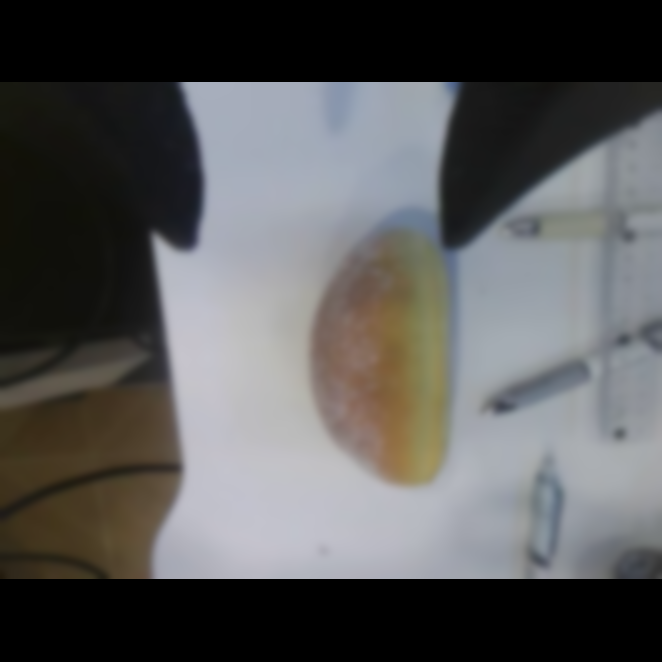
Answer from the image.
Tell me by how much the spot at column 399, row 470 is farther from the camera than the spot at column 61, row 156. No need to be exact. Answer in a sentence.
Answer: My estimate is 142 mm.
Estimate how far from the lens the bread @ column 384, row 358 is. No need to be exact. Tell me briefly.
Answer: Looks like 203 mm.
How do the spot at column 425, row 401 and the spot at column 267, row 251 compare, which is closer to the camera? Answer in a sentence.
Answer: The spot at column 425, row 401 is the nearer one.
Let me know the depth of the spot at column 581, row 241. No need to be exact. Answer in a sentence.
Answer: It's about 253 mm away.
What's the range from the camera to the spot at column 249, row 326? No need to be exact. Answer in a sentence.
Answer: The spot at column 249, row 326 sits about 259 mm away.
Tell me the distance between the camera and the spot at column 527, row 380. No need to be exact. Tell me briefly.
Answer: Roughly 270 mm.
